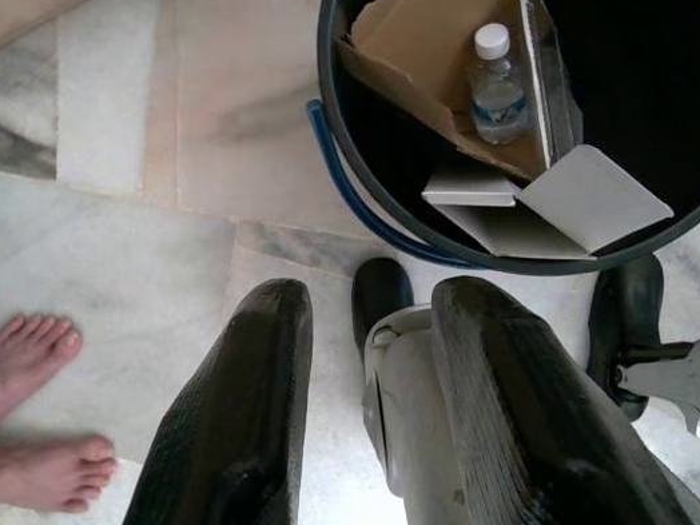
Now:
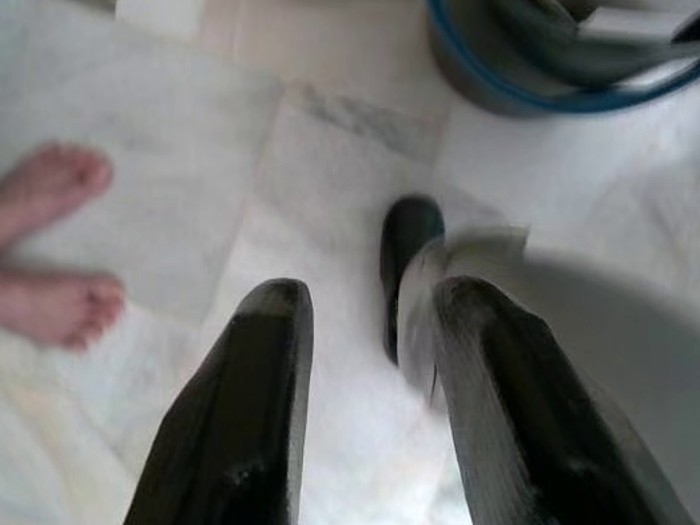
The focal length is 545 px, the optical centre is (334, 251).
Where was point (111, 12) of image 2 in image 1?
[53, 178]
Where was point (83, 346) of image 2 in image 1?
[84, 506]
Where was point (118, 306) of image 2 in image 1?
[111, 465]
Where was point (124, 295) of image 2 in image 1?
[115, 454]
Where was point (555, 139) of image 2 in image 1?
hidden
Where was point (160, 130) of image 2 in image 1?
[121, 287]
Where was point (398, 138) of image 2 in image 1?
[355, 263]
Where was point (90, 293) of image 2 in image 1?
[81, 459]
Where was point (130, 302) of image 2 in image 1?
[122, 459]
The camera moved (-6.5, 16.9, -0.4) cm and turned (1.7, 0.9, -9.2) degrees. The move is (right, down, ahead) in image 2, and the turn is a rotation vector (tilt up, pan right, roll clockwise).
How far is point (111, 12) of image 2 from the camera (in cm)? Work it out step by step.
Match in image 1: (53, 178)
Lens distortion: small
With the camera's turn undone = (53, 178) rotated by (-1.7, -0.9, 9.2) degrees = (58, 149)
Parallax in y = 149 − 12 = 137 px
Pixels from centre = 149 − 251 = -102 px
Depth = (focal length × move down − pixels from centre × move ahead) / parallax = (545 × 16.9 − (-102) × (-0.4)) / 137 = (9210.5 − 40.8) / 137 = 9169.7 / 137 = 66.9 cm
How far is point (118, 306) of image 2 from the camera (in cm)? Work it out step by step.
Match in image 1: (111, 465)
Lens distortion: small
With the camera's turn undone = (111, 465) rotated by (-1.7, -0.9, 9.2) degrees = (65, 445)
Parallax in y = 445 − 306 = 139 px
Pixels from centre = 445 − 251 = 194 px
Depth = (focal length × move down − pixels from centre × move ahead) / parallax = (545 × 16.9 − 194 × (-0.4)) / 139 = (9210.5 − (-77.6)) / 139 = 9288.1 / 139 = 66.8 cm
